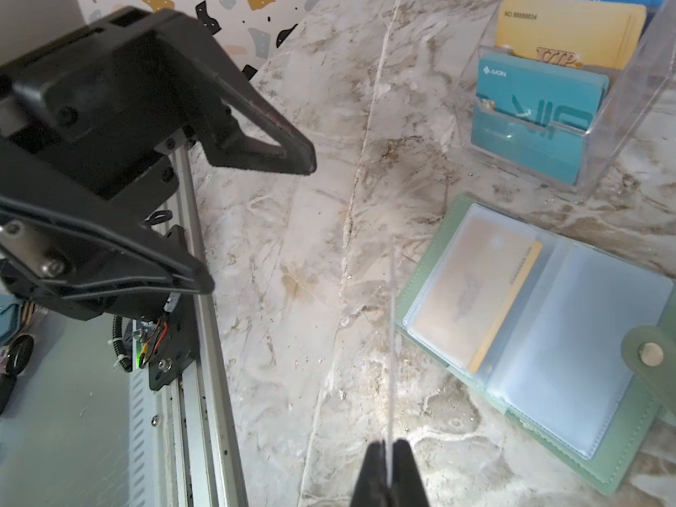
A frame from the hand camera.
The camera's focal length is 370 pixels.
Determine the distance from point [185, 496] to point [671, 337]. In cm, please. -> 38.2
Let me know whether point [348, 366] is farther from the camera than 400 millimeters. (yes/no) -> No.
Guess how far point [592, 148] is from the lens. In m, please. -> 0.194
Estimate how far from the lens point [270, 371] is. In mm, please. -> 336
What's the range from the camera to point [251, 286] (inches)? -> 15.6
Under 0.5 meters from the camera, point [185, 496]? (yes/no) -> Yes.
